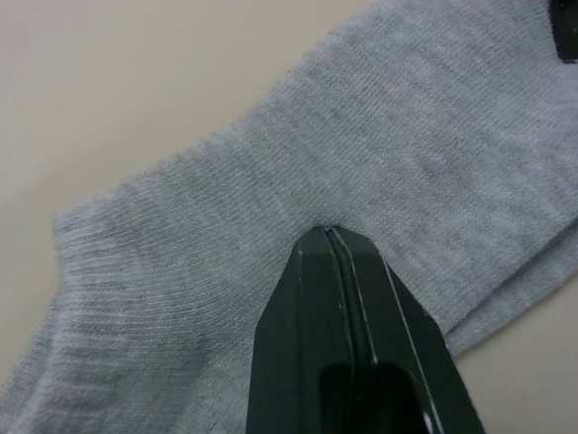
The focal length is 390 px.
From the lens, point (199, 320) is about 3.2 in away.
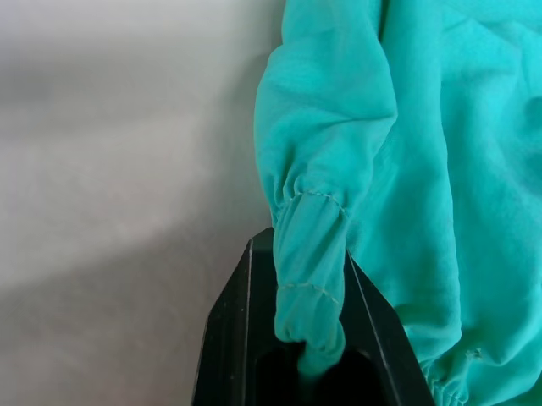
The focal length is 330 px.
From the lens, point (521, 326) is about 3.6 in away.
